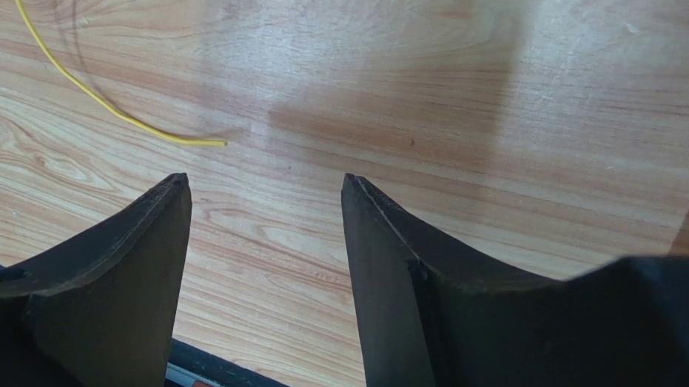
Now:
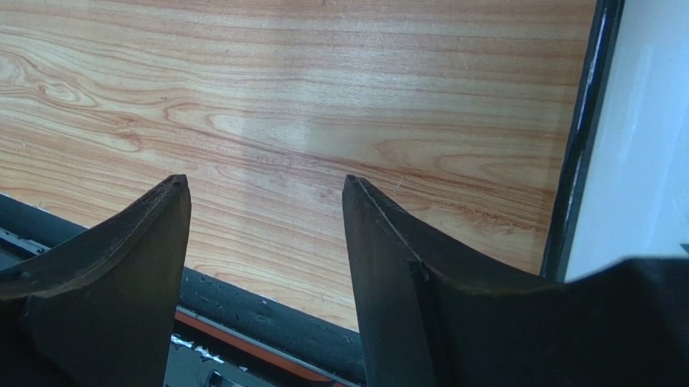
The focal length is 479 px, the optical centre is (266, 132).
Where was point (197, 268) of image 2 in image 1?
[236, 362]
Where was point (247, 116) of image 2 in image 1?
[308, 235]
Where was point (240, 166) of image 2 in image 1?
[296, 279]
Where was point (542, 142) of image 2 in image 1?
hidden
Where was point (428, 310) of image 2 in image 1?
on the gripper
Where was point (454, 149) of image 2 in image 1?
hidden
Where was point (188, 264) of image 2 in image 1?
[224, 356]
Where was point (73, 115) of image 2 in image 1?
[83, 195]
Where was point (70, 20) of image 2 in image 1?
[81, 95]
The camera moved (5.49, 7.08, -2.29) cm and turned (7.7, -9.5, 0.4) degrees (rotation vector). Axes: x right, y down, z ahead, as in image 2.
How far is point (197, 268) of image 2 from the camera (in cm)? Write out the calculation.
Same point in image 1: (236, 362)
Lens distortion: small
With the camera's turn undone = (236, 362) rotated by (-7.7, 9.5, -0.4) degrees = (319, 448)
Shift in y = 448 - 268 = 180 px
Pixels from centre = 448 - 132 = 316 px
Depth = (focal length · move down - pixels from centre · move ahead) / shift = (479 · 7.08 - 316 · (-2.29)) / 180 = (3391.32 - (-723.64)) / 180 = 4114.96 / 180 = 22.9 cm
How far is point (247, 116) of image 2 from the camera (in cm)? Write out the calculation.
Same point in image 1: (308, 235)
Lens distortion: small
With the camera's turn undone = (308, 235) rotated by (-7.7, 9.5, -0.4) degrees = (395, 309)
Shift in y = 309 - 116 = 193 px
Pixels from centre = 309 - 132 = 177 px
Depth = (focal length · move down - pixels from centre · move ahead) / shift = (479 · 7.08 - 177 · (-2.29)) / 193 = (3391.32 - (-405.33)) / 193 = 3796.65 / 193 = 19.7 cm
